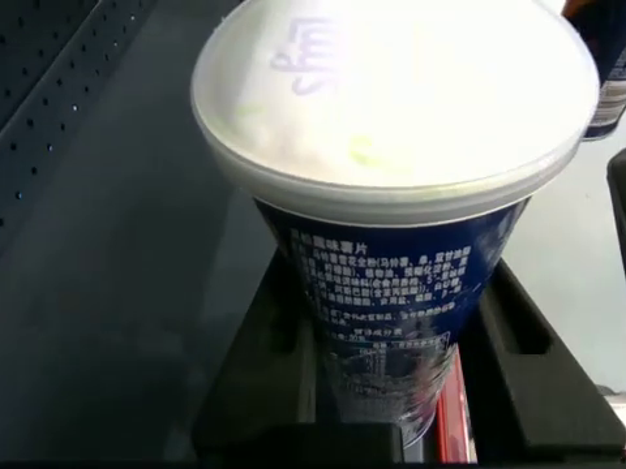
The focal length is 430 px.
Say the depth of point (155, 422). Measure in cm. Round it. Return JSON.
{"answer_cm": 24}

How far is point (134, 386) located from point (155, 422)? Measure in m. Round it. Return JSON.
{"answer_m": 0.03}

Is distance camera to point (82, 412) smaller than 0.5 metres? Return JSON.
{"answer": true}

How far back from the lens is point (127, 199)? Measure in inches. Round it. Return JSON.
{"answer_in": 14}

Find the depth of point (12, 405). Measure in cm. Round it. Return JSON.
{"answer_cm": 26}

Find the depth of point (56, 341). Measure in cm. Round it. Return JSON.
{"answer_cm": 28}

